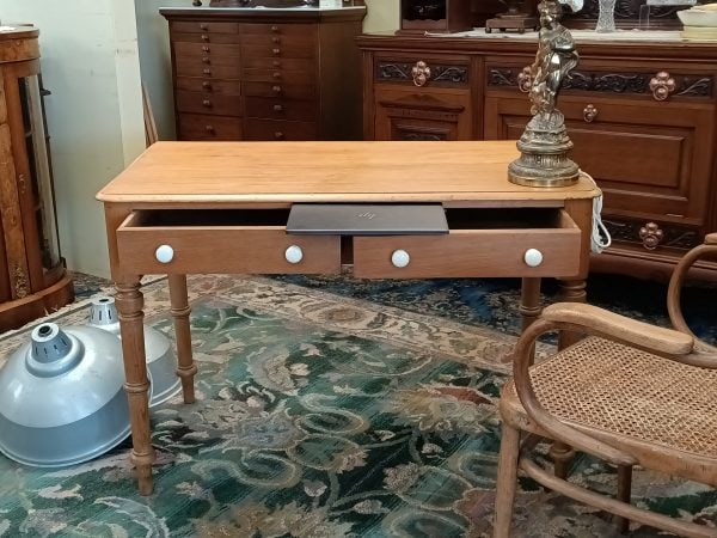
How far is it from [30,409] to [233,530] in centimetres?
71

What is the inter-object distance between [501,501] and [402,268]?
536 mm

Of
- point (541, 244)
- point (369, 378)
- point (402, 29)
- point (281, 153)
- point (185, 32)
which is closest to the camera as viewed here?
point (541, 244)

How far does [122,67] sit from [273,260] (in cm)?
206

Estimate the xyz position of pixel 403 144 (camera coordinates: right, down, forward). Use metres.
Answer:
(0.13, -0.35, 2.46)

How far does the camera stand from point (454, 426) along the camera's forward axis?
8.43 ft

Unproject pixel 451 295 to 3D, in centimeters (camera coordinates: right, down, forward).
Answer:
(39, 11, 365)

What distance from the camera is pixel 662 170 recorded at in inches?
125

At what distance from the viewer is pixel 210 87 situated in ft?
15.5

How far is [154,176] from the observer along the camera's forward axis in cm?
211

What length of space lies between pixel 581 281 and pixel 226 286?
2.06 meters

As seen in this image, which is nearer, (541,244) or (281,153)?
(541,244)

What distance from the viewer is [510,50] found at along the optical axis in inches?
132

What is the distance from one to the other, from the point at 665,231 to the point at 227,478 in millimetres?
1899

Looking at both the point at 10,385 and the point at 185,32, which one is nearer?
the point at 10,385

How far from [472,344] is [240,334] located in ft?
2.82

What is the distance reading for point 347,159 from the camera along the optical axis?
2.28m

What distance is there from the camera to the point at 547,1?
1.90m

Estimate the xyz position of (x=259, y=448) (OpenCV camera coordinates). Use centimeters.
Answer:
(-28, 51, 246)

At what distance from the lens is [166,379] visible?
2.76 meters

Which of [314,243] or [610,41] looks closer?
[314,243]

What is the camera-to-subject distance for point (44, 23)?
372cm

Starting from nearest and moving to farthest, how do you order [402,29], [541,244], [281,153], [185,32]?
[541,244]
[281,153]
[402,29]
[185,32]
